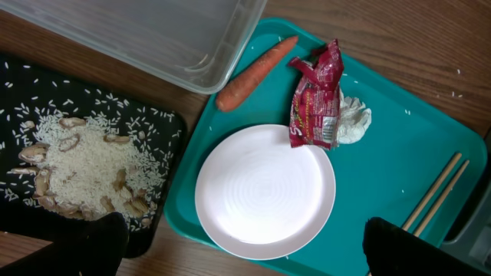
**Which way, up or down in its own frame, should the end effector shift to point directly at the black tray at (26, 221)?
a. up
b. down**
b. down

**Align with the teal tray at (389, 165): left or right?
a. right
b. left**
a. right

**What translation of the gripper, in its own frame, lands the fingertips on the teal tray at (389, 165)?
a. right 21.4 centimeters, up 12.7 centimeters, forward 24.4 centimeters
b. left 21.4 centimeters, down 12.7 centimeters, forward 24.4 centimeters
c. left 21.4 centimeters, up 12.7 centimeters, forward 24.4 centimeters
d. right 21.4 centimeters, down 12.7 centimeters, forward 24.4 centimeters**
d. right 21.4 centimeters, down 12.7 centimeters, forward 24.4 centimeters

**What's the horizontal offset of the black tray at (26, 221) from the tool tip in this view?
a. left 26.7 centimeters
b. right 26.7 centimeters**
a. left 26.7 centimeters

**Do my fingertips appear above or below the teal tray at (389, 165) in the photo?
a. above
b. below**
b. below

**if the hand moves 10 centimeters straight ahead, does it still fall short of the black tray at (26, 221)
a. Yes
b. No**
a. Yes

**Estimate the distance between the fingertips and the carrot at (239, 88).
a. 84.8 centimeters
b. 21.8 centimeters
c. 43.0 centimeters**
b. 21.8 centimeters

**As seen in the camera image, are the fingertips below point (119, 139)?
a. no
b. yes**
b. yes

